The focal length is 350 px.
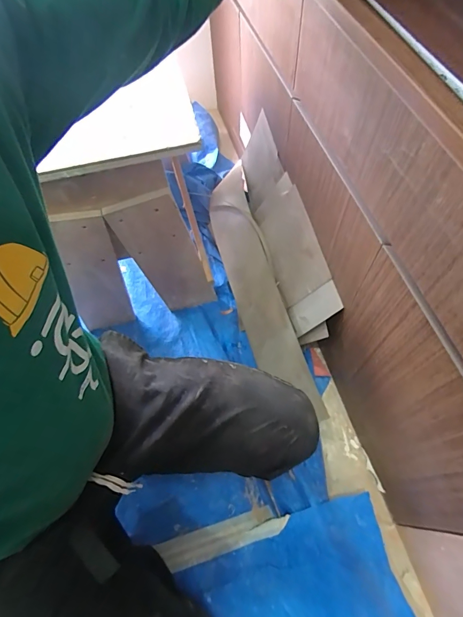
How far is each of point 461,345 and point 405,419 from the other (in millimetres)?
236

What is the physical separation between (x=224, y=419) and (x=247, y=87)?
89.2 centimetres

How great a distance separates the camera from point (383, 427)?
70.5cm

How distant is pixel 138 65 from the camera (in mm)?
354

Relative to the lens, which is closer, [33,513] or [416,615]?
[33,513]

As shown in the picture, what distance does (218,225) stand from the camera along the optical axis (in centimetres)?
105.8

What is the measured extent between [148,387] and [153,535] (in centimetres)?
42.5

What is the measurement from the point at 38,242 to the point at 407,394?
55.4cm

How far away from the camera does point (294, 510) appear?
72.5 cm

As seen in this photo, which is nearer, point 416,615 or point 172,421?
point 172,421

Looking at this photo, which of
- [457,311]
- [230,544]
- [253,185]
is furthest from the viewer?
[253,185]

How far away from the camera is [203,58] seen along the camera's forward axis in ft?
4.363

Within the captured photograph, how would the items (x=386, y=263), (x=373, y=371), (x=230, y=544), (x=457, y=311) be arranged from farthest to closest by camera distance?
(x=230, y=544) → (x=373, y=371) → (x=386, y=263) → (x=457, y=311)

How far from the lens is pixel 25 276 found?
26.2 cm

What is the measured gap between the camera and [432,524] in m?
0.586

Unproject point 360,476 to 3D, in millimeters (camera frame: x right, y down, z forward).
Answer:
(293, 382, 803)

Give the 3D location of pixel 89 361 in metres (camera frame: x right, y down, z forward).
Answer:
(-0.160, 0.060, 0.399)

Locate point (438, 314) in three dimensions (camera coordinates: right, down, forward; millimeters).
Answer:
(254, 7, 435)

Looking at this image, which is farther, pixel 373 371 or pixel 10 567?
pixel 373 371

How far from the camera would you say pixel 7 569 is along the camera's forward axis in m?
0.389

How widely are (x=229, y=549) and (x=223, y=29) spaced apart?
1.450 metres

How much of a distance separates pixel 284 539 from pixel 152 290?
72.0 cm

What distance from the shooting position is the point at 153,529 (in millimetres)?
773
